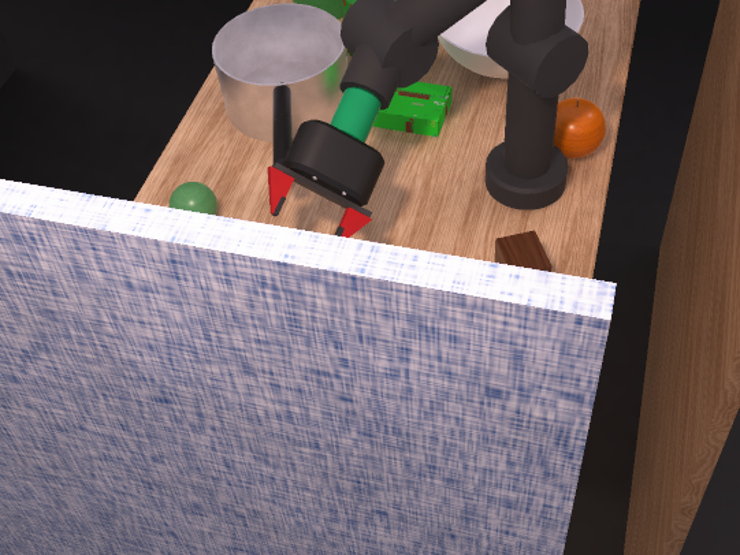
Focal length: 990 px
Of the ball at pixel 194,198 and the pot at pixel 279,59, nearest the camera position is the ball.
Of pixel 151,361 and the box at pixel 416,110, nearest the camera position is pixel 151,361.
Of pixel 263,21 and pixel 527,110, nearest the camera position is pixel 527,110.
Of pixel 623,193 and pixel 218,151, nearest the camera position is pixel 218,151.
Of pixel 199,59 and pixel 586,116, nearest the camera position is pixel 586,116.
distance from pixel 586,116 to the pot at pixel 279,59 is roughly 0.44 m
